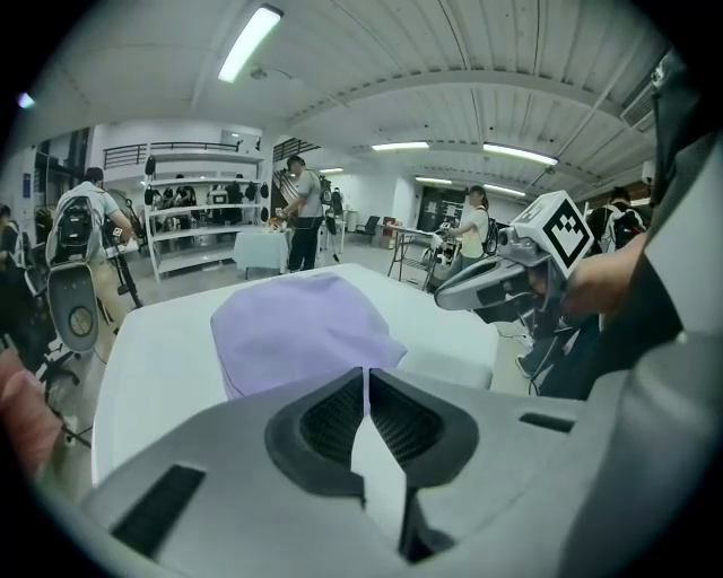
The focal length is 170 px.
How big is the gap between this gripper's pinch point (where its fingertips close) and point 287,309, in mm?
165

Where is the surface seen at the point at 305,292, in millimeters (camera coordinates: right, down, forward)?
(-105, 13, 288)

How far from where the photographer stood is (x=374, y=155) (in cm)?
423.8

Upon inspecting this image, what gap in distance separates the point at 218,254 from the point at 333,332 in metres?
3.298

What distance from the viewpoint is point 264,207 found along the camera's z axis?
261.4cm

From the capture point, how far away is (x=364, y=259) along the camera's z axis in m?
3.910

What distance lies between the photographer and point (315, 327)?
206mm

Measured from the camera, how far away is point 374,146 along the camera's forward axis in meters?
3.012

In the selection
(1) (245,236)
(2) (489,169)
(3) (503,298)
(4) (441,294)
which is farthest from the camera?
(2) (489,169)

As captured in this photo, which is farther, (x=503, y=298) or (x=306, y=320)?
(x=306, y=320)

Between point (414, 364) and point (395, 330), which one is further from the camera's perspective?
point (395, 330)

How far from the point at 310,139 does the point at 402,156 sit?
105.29 inches

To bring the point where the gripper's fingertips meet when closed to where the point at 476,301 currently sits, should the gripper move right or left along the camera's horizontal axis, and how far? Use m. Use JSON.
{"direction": "right", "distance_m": 0.112}

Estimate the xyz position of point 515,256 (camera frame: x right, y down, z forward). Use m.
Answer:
(0.163, -0.032, 0.150)

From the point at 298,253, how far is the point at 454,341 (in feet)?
7.565

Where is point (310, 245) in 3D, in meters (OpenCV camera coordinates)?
(-0.783, -0.568, 2.304)

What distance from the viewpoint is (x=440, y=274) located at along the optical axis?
245.2 cm

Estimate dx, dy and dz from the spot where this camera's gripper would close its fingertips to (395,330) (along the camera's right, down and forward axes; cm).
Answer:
(5.5, 4.0, 23.8)

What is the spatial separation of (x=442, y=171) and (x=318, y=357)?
6489 millimetres

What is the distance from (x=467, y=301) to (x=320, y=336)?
173 mm

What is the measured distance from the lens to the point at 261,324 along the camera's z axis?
0.635 ft

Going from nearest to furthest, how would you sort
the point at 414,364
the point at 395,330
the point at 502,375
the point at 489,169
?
the point at 414,364 < the point at 395,330 < the point at 502,375 < the point at 489,169

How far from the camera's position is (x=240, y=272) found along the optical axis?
2255mm

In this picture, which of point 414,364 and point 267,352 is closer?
point 267,352

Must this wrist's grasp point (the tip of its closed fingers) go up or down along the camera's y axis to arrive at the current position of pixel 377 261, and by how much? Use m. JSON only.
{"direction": "up", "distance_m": 0.619}

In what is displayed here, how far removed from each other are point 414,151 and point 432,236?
13.497 feet

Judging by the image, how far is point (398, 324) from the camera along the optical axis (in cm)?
36.8
